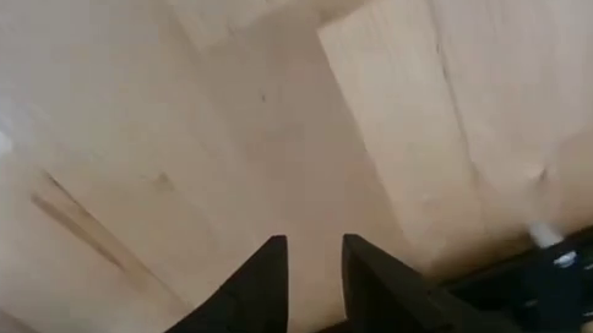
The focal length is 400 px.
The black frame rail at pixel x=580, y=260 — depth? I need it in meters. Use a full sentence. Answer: From where the picture was taken, the black frame rail at pixel x=580, y=260 is about 0.256 metres away.
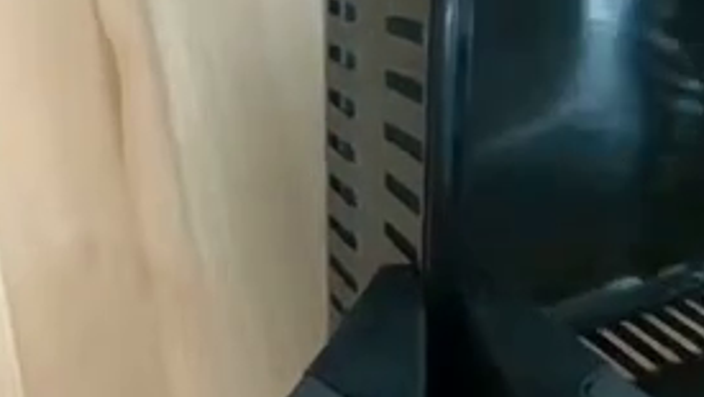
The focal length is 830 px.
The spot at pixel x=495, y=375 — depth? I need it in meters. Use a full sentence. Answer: From where the picture was taken, the spot at pixel x=495, y=375 is about 0.075 metres away.
